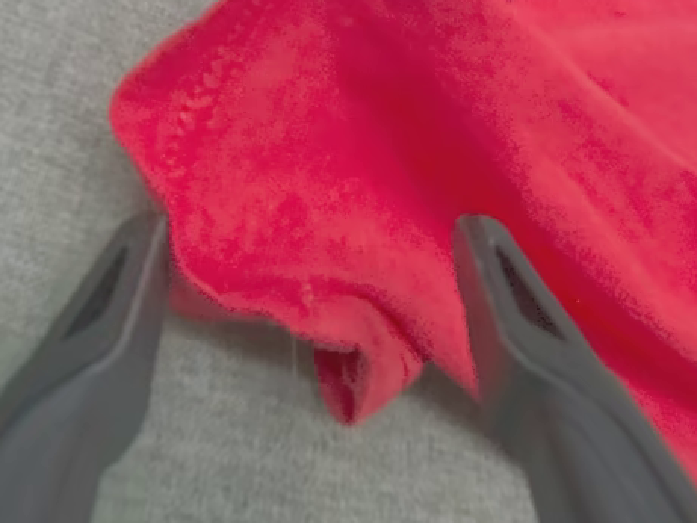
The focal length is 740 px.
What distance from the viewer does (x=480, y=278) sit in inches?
3.73

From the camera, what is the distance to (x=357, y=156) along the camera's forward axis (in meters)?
0.131

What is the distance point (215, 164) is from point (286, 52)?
2.2 cm

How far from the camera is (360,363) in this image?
0.126 meters

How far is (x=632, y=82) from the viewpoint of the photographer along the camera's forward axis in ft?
0.562

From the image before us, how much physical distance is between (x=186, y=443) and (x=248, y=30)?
65 millimetres

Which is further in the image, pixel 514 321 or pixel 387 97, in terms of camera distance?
pixel 387 97

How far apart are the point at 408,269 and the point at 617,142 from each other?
4.8 cm

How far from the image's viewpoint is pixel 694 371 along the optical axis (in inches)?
5.76

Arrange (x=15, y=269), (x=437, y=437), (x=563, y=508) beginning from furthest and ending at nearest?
(x=437, y=437)
(x=15, y=269)
(x=563, y=508)

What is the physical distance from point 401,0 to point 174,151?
0.045 meters

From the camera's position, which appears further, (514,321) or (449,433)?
(449,433)

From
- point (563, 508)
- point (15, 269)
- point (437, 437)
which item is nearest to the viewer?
point (563, 508)

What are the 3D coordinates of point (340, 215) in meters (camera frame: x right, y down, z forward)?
(-0.001, -0.008, 0.130)

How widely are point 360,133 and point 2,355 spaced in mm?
67

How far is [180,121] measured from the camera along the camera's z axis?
0.119 m

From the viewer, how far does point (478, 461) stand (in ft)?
0.450

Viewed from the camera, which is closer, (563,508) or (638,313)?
(563,508)

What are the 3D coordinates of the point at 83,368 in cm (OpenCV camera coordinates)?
(-2.8, 1.1, 7.9)

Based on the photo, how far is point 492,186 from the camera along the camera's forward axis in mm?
130

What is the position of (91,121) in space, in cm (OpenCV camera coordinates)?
(-4.4, -2.4, 12.5)

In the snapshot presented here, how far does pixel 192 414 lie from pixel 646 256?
9.6 cm

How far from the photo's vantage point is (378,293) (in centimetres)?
12.8
